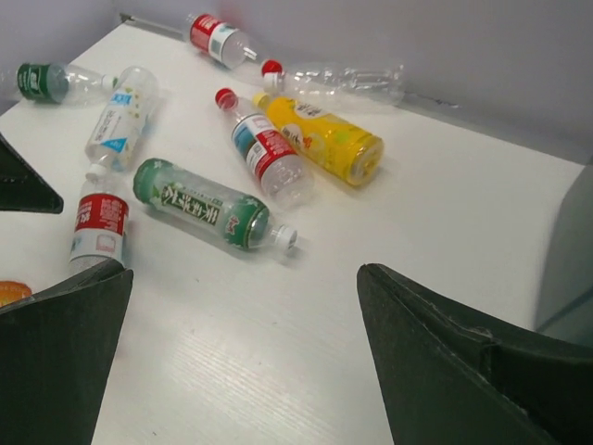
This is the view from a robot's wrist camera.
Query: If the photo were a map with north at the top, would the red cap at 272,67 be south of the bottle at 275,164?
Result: no
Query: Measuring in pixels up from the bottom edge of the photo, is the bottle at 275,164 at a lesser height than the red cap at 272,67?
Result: yes
